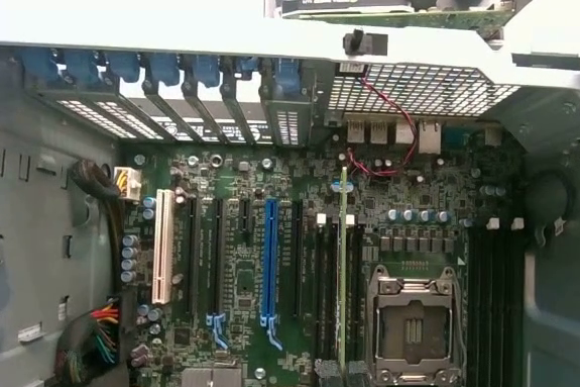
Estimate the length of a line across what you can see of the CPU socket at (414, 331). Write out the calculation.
Physical span ≈ 8.3 cm
Opposite edges: (414, 279), (414, 384)
Apparent span = 384 - 279 = 105 px
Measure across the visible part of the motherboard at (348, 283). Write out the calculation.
Physical span ≈ 26.2 cm
Opposite edges: (137, 295), (467, 277)
Apparent span = sqrt((467 - 137)^2 + (295 - 277)^2) = 330 px
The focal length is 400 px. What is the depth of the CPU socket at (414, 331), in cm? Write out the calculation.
Distance = focal length * physical span / apparent span = 400 * 8.3 / 105 = 31.6 cm
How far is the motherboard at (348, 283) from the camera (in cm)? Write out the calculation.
Distance = focal length * physical span / apparent span = 400 * 26.2 / 330 = 31.8 cm
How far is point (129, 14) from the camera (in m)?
0.17
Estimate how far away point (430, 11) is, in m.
0.26
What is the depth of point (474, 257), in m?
0.32
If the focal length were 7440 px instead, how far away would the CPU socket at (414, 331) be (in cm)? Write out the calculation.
Distance = focal length * physical span / apparent span = 7440 * 8.3 / 105 = 588.1 cm
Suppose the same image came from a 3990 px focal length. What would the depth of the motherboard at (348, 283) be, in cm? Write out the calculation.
Distance = focal length * physical span / apparent span = 3990 * 26.2 / 330 = 316.8 cm
